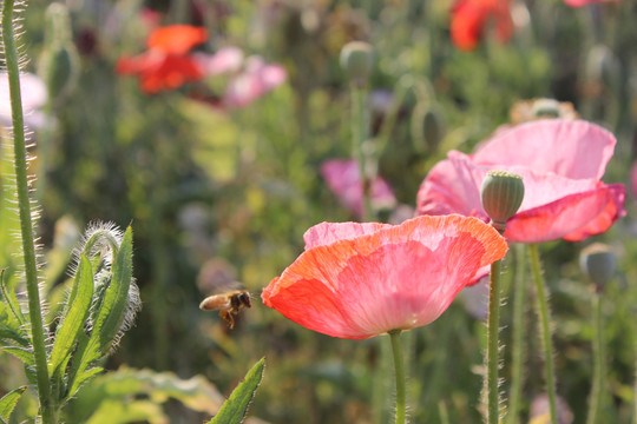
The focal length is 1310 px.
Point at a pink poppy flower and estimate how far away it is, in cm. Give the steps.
Position in the image: (382, 275)
Opposite edges: (264, 303), (505, 244)
Size in the image = √((505 − 264)² + (303 − 244)²) = 248 px
Real size ≈ 6.4 cm
Depth = focal length × real size ÷ size in the image = 1310 × 6.4 ÷ 248 = 33.8 cm
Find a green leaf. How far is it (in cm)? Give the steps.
Position in the image: (107, 312)
Opposite edges: (73, 392), (131, 230)
Size in the image = √((131 − 73)² + (392 − 230)²) = 172 px
Real size ≈ 4.6 cm
Depth = focal length × real size ÷ size in the image = 1310 × 4.6 ÷ 172 = 35.0 cm
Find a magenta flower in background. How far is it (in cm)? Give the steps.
Position in the image: (545, 178)
Opposite edges: (422, 183), (621, 185)
Size in the image = √((621 − 422)² + (185 − 183)²) = 199 px
Real size ≈ 6.1 cm
Depth = focal length × real size ÷ size in the image = 1310 × 6.1 ÷ 199 = 40.2 cm
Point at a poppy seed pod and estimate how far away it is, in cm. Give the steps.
Position in the image: (501, 196)
Opposite edges: (498, 230), (504, 171)
Size in the image = √((504 − 498)² + (230 − 171)²) = 59 px
Real size ≈ 1.6 cm
Depth = focal length × real size ÷ size in the image = 1310 × 1.6 ÷ 59 = 35.5 cm
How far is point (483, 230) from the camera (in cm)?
32.9
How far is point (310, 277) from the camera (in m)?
0.34
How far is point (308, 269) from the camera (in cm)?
33.3
